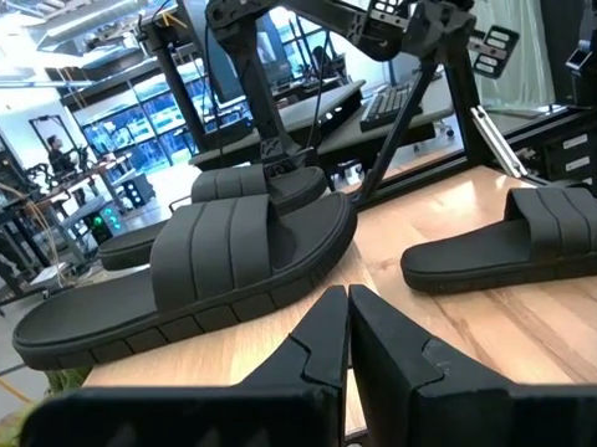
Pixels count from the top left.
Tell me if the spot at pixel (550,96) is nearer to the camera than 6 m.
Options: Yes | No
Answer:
Yes
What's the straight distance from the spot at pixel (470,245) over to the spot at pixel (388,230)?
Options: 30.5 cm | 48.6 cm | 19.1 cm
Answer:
19.1 cm
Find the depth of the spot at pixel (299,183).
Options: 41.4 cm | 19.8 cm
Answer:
41.4 cm
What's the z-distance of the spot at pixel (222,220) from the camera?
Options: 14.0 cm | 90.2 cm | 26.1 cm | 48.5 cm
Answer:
26.1 cm
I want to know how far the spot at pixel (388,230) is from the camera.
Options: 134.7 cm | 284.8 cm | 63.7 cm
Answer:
63.7 cm
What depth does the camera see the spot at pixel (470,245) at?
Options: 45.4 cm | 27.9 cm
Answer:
45.4 cm
